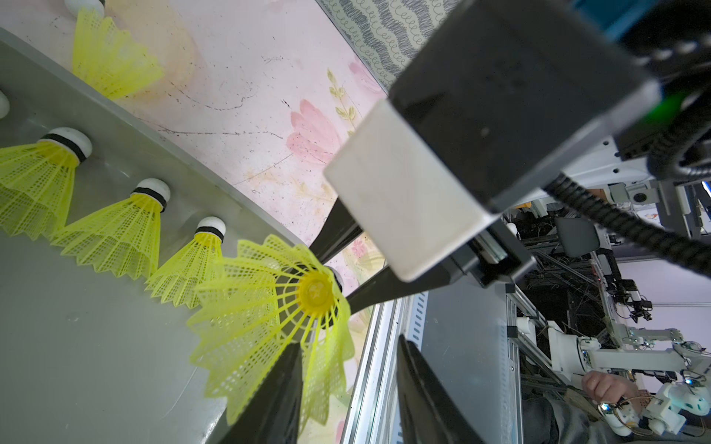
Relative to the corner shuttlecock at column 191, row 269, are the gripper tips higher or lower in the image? lower
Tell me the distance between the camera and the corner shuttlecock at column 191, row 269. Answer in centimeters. 20.1 cm
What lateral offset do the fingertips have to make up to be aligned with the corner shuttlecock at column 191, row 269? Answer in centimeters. left 12.8 cm
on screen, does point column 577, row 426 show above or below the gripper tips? below
